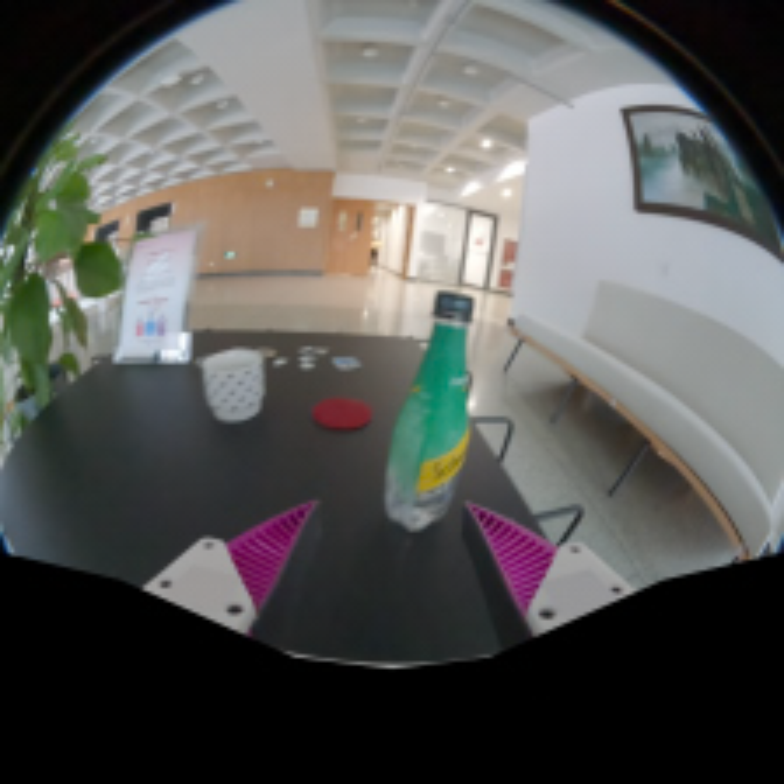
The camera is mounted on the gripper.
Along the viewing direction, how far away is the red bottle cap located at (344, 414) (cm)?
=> about 45.7 centimeters
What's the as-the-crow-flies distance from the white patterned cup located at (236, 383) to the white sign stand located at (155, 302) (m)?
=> about 0.420 meters
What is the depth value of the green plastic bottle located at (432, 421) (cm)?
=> about 22.6 centimeters
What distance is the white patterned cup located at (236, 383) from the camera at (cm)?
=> about 37.3 centimeters
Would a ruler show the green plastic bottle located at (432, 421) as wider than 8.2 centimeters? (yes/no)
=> no
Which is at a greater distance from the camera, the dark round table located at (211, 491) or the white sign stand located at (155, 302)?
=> the white sign stand
